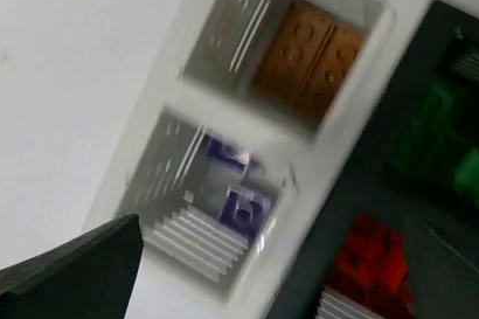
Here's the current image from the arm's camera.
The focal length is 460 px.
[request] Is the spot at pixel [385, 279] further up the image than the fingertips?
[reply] no
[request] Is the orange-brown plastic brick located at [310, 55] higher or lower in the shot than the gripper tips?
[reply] higher
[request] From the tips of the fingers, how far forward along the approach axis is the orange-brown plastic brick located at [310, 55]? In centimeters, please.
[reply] 18.1 cm
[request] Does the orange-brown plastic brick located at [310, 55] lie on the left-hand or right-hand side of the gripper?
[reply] right
